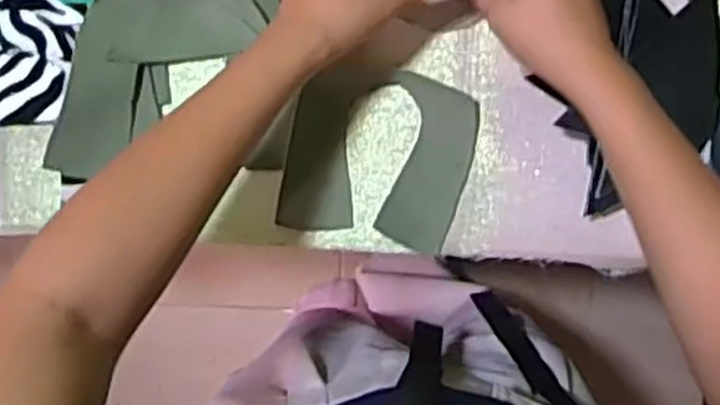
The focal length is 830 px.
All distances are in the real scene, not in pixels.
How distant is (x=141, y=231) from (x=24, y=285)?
56mm

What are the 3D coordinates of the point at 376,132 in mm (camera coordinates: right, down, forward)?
(12, -50, 582)

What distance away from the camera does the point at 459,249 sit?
58.8 centimetres

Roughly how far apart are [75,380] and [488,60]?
354mm

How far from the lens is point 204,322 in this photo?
4.616ft

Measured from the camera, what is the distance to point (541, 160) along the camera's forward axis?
0.577 meters

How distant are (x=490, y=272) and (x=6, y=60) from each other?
3.029 ft

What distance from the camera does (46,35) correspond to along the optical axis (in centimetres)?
57.4

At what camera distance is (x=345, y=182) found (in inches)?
23.07

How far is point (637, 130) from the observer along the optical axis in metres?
0.442

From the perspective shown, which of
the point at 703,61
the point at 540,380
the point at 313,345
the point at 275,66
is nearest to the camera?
the point at 275,66

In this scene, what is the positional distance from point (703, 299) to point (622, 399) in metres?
0.750

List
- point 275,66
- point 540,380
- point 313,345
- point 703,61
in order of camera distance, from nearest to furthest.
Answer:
point 275,66, point 703,61, point 540,380, point 313,345

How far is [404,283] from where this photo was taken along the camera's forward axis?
123.6cm

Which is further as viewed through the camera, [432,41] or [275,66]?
[432,41]

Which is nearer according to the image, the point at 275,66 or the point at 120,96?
the point at 275,66

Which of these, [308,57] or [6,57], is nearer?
[308,57]

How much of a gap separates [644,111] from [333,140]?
0.222m

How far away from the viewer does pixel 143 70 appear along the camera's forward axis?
57.2cm

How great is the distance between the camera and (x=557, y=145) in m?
0.573

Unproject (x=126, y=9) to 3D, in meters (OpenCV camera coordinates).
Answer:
(-0.158, -0.131, 0.557)

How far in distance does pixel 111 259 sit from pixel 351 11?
19.1cm

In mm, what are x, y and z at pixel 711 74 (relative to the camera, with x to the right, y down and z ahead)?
(239, -87, 552)
